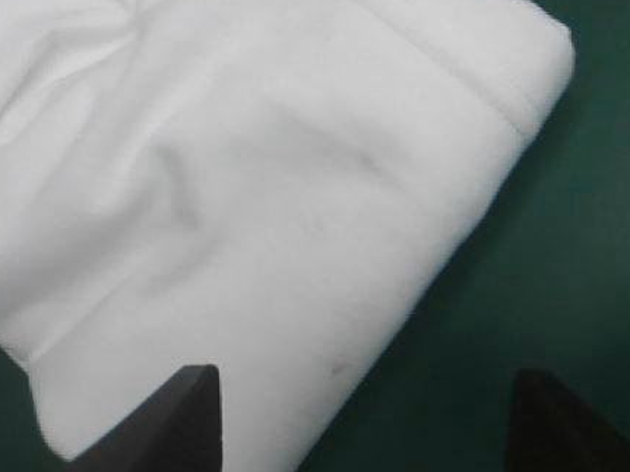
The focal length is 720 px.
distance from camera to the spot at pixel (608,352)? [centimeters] 17.0 centimetres
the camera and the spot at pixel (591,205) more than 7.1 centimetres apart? yes
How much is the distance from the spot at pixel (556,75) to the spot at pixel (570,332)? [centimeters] 6.5 centimetres
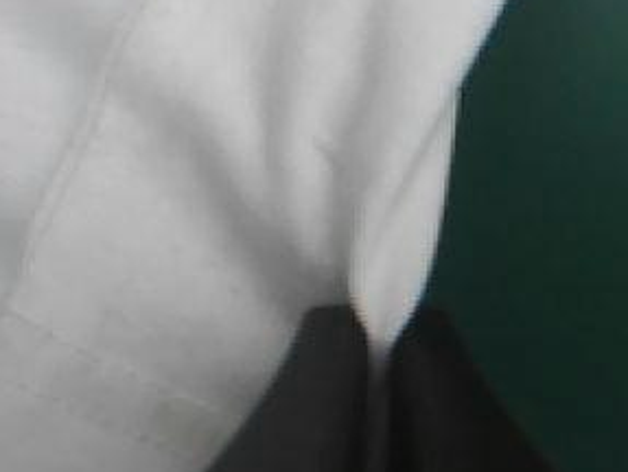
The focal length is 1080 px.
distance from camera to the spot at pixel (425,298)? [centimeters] 18.3 centimetres
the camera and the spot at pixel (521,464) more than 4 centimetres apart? yes
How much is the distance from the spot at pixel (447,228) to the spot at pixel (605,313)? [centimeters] 2.9 centimetres
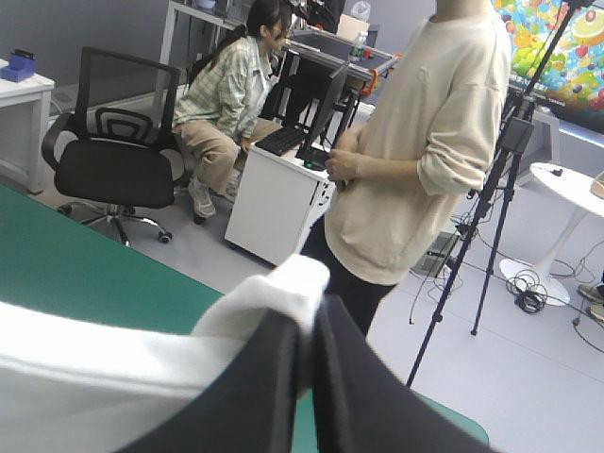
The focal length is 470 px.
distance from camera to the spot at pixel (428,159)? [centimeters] 102.1 centimetres
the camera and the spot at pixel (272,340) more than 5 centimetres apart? yes
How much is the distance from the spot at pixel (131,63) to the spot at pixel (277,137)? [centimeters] 78.2 centimetres
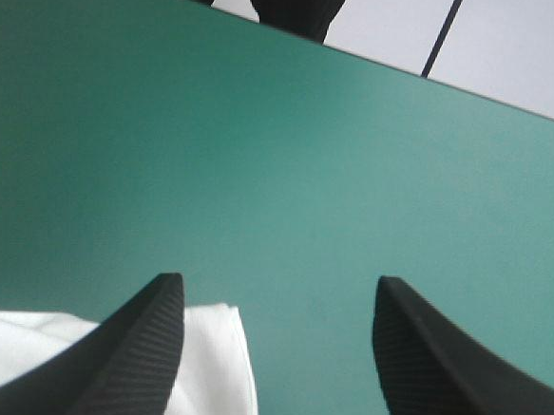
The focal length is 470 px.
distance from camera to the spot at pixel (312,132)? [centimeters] 29.8 centimetres
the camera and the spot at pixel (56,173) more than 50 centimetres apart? no
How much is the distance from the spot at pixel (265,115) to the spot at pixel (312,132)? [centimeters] 3.2 centimetres
